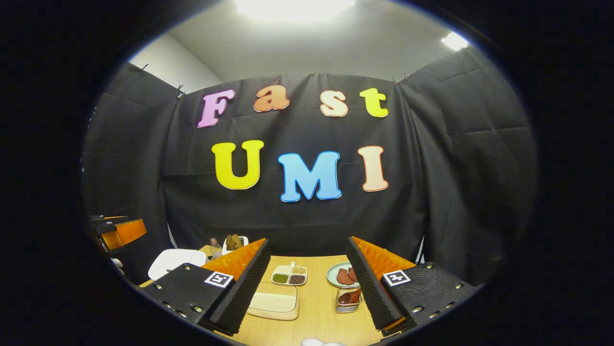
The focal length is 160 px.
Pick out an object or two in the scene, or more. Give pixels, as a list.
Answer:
- small clear holder (348,299)
- rice cooker (173,259)
- pale board (273,303)

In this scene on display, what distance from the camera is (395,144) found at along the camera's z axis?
2.997ft

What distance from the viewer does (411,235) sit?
773 millimetres

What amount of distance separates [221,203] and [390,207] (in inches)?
41.08

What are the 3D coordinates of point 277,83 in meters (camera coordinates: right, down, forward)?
(-0.226, -0.764, 0.934)

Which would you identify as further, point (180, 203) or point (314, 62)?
point (314, 62)

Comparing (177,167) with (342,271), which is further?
(177,167)

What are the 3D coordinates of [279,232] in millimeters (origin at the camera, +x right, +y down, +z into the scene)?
(-165, 374, 838)

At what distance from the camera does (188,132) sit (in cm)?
83.2

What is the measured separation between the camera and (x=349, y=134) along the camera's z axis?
36.02 inches

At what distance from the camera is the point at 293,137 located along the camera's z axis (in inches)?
35.01

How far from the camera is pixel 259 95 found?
90.8 cm

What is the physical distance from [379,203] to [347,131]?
1.766 ft

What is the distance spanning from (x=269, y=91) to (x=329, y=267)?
1.27 meters

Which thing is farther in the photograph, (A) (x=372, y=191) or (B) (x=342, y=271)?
(A) (x=372, y=191)

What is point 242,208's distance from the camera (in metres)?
0.84

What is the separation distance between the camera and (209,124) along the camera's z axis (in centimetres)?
86.5

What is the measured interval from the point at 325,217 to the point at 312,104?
2.674 ft
